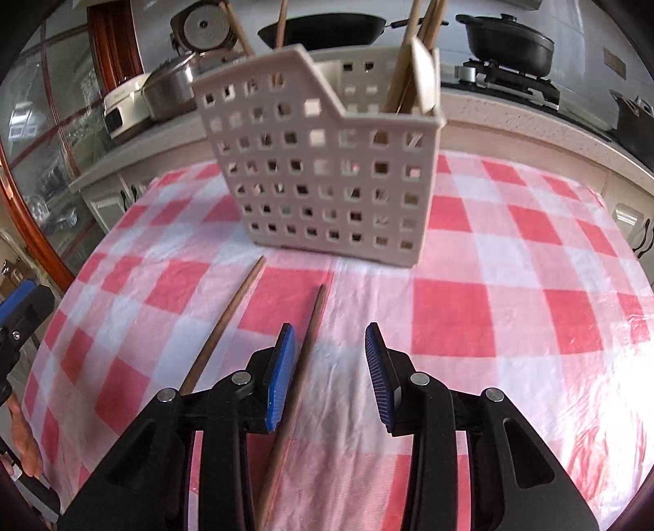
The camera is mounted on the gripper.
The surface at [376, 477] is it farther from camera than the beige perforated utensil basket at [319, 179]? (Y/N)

N

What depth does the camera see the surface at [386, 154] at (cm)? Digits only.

11.8

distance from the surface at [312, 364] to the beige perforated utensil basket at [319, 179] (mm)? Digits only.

109

